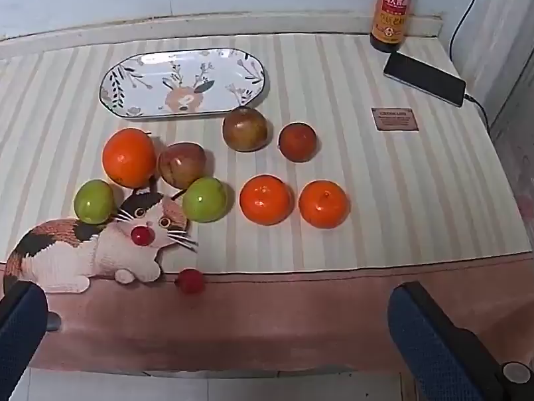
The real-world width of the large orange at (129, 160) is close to 0.073 m.
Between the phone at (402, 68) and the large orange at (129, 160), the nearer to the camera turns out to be the large orange.
